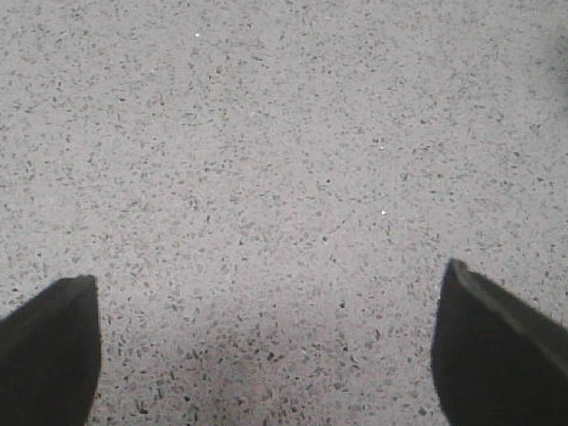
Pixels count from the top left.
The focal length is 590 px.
Can you tell how far the surface at <489, 256> is from the camera?
(A) 525 mm (B) 302 mm (C) 914 mm (D) 1591 mm
(B)

Find the depth of the surface at <330, 118>.
(A) 323 mm (B) 216 mm (C) 97 mm (D) 145 mm
(A)

How far away does the surface at <285, 20> sit from the point where this was shot?
(A) 350 mm (B) 207 mm
(A)

At what distance from the camera does the surface at <511, 213> appear?
(A) 314 mm (B) 190 mm
(A)

I'd like the distance from the camera to the surface at <431, 110>.
(A) 156 mm (B) 728 mm (C) 337 mm (D) 1576 mm
(C)

Does the surface at <528, 119> fall at a range of less than 500 mm from the camera?
(A) Yes (B) No
(A)

what is distance of the surface at <363, 52> to the camera
(A) 348 mm (B) 577 mm
(A)

